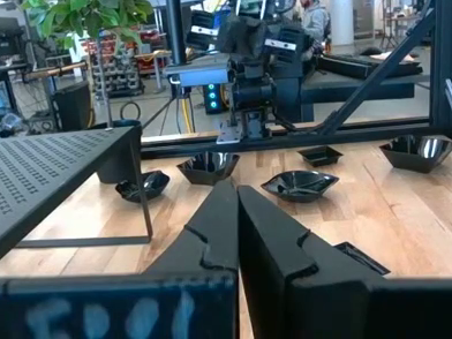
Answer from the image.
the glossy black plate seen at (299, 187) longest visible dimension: 11.3 centimetres.
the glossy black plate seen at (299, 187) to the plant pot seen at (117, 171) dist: 34.7 centimetres.
